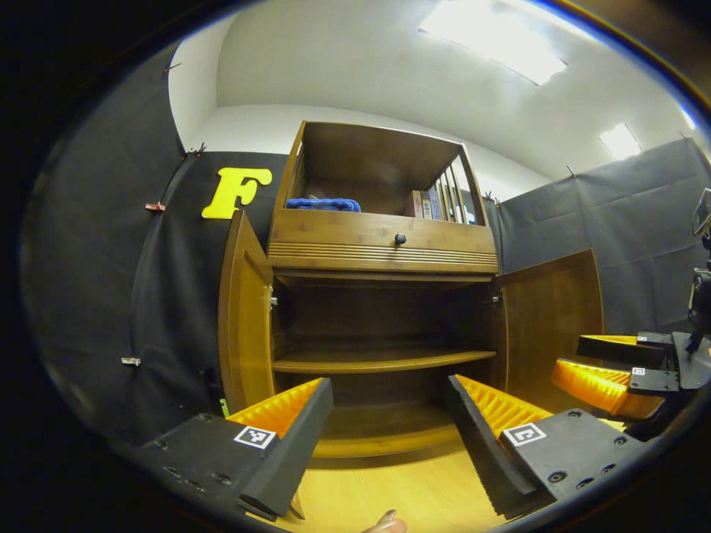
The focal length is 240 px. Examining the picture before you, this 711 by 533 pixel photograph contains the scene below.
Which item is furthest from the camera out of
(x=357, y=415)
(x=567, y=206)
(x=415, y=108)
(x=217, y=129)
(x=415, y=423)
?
(x=415, y=108)

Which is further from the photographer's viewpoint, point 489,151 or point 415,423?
point 489,151

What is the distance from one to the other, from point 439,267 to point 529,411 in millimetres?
468

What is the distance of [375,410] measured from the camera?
71.1cm

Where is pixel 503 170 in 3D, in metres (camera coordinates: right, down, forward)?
(1.490, -1.147, 1.917)

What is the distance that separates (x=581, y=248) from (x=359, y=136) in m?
1.21

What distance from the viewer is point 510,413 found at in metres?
0.07

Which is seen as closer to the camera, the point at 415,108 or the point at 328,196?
the point at 328,196

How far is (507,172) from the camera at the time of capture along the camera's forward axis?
192.0cm

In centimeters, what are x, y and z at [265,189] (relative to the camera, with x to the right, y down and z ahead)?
(-42.4, -40.2, 99.2)

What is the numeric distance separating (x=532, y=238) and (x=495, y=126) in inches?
63.06

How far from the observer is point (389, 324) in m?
0.80

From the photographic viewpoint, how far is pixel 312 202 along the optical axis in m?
0.58

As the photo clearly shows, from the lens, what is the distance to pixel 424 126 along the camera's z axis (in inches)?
76.62

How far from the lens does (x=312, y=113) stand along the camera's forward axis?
1.71 meters

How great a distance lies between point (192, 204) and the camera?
2.860 feet

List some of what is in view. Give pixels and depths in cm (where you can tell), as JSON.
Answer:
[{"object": "folded blue cloth", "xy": [321, 204], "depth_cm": 58.1}, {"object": "wooden floor", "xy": [402, 491]}, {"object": "single shelf", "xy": [381, 360], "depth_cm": 51.2}]

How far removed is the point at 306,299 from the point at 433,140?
0.81m
